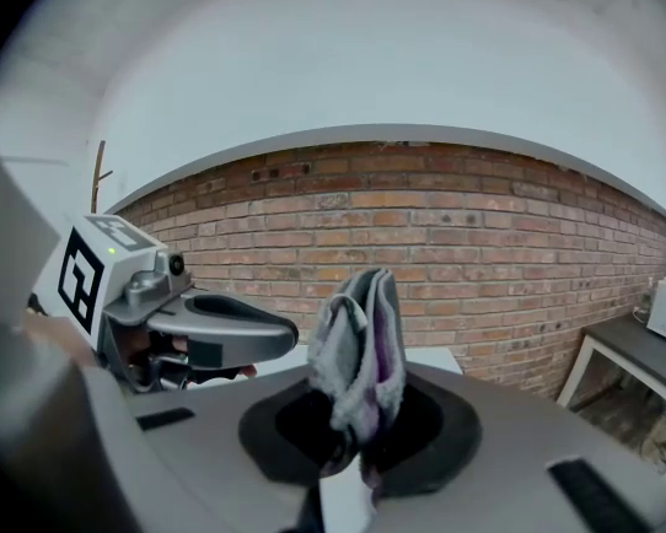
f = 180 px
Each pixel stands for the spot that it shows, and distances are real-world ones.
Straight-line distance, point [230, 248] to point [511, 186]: 1.045 metres.
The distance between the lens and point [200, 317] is 0.114 metres.
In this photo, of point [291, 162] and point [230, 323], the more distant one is point [291, 162].
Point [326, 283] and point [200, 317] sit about 0.513 metres from each other.
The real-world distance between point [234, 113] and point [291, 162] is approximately 0.248 metres.
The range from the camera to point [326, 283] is 0.622 metres.
